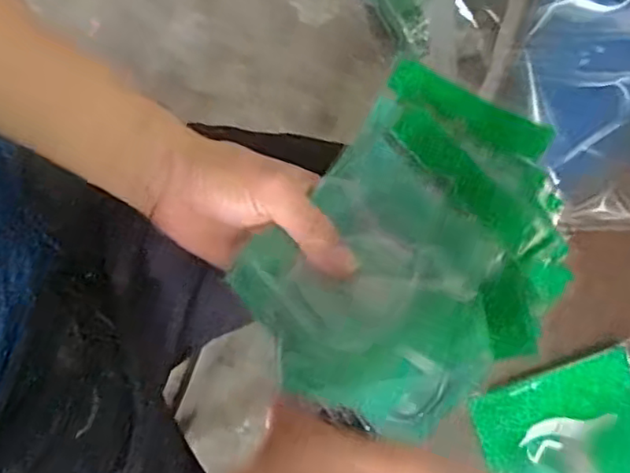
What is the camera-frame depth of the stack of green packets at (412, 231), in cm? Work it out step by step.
Edge pixels: (536, 123), (306, 396)
Real span parallel to the image plane ~ 19.2 cm
Span in pixels = sqrt((536 - 306)**2 + (396 - 123)**2) = 357 px
Focal length ~ 620 px
Distance = focal length * real span / span in pixels = 620 * 19.2 / 357 = 33.3 cm
